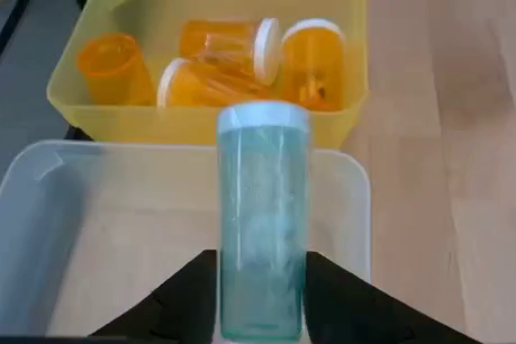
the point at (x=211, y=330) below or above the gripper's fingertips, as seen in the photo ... below
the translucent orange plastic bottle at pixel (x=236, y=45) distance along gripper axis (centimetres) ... 18.2
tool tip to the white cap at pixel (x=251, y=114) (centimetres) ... 4.6
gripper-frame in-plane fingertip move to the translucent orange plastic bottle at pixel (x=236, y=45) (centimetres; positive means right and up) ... -0.5, 7.4
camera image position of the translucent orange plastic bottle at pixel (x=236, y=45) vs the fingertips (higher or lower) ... higher
